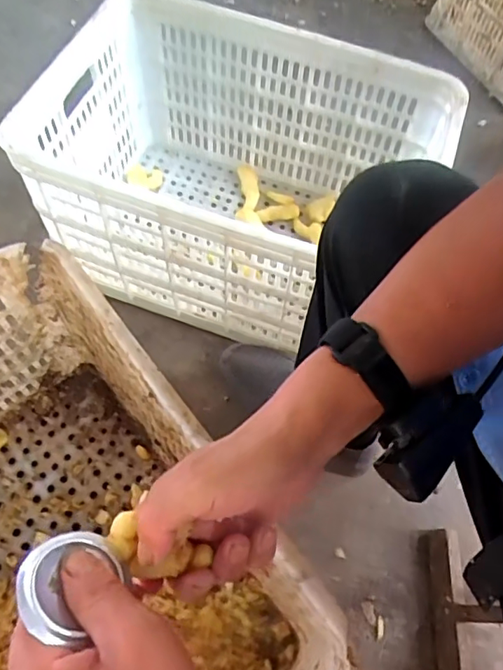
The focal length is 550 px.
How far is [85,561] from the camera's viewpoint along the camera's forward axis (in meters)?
0.29

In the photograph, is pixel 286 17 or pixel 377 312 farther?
pixel 286 17

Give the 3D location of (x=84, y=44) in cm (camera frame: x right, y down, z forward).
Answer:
(-22.5, -39.1, 74.6)

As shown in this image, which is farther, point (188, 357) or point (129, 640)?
point (188, 357)

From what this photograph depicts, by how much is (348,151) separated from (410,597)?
67.5cm

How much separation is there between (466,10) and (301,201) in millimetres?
617

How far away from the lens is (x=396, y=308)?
31.7 cm

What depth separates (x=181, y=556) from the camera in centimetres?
32.5

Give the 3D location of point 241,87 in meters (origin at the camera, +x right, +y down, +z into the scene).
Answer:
(-0.015, -0.381, 0.847)

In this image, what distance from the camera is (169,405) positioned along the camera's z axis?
0.51 metres

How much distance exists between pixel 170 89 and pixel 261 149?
0.580 ft

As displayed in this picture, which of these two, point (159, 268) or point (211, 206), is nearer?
point (159, 268)

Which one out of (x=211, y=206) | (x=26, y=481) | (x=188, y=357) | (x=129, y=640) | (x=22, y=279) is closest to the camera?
(x=129, y=640)

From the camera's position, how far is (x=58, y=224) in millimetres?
755

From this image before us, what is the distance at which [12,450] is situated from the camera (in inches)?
29.88

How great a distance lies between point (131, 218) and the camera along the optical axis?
0.68 m

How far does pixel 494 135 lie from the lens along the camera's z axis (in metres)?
1.11

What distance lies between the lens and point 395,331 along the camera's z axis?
0.32m

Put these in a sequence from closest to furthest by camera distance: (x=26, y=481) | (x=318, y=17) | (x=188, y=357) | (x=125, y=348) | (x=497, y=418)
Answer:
(x=497, y=418)
(x=125, y=348)
(x=26, y=481)
(x=188, y=357)
(x=318, y=17)

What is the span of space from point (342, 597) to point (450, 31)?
110.9 centimetres

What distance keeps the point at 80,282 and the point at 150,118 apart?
49.6 centimetres

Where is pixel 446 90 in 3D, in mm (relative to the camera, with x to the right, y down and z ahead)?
(267, -334, 745)

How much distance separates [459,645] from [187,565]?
1.676 ft
